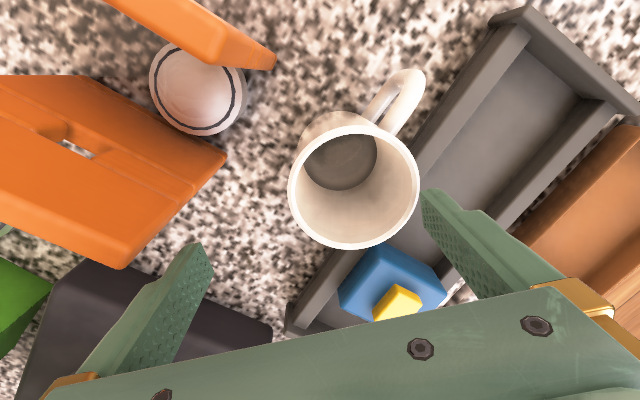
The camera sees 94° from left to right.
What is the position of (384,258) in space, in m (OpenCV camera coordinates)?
(0.048, 0.044, 0.222)

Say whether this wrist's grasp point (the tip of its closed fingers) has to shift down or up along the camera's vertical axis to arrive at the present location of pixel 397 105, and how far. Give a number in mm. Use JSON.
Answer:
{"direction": "up", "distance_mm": 65}

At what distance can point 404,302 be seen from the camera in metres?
0.22

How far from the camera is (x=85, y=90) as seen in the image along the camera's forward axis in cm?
18.6

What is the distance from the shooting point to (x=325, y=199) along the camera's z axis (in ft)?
0.72

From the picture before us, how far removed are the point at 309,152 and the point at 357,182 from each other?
0.10 meters

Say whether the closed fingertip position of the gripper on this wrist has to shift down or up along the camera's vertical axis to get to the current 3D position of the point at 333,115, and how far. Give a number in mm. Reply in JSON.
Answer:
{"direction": "up", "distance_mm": 72}

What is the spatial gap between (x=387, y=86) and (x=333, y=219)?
0.09 m

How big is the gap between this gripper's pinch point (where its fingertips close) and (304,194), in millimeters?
46

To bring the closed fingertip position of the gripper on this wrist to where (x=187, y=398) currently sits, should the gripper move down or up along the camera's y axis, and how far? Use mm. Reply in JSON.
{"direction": "down", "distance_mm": 20}

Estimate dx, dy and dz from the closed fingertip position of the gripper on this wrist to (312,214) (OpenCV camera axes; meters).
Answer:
(-0.001, -0.008, 0.031)

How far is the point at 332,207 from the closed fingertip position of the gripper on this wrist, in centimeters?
6.1

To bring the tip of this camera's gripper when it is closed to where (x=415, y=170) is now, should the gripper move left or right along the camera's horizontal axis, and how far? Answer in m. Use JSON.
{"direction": "right", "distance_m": 0.053}

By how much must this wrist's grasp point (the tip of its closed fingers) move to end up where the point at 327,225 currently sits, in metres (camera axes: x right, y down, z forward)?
(0.009, -0.001, 0.031)

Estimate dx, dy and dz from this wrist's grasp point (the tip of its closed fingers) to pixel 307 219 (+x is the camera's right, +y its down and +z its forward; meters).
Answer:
(-0.003, -0.006, 0.018)

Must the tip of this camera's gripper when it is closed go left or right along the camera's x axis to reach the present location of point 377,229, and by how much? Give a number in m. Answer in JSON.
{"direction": "right", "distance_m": 0.038}

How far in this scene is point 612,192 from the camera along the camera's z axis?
0.25 m

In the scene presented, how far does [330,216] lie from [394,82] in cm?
9.2

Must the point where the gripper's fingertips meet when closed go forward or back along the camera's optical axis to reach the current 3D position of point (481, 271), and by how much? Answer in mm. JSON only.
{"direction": "back", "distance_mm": 57}

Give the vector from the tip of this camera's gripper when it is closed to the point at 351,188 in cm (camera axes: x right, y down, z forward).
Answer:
(2.9, -2.6, 8.9)
